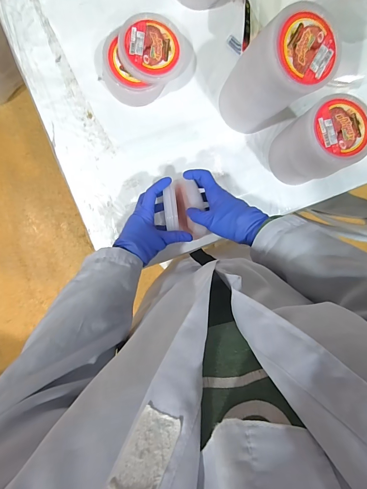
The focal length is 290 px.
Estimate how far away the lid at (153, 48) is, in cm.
51.8
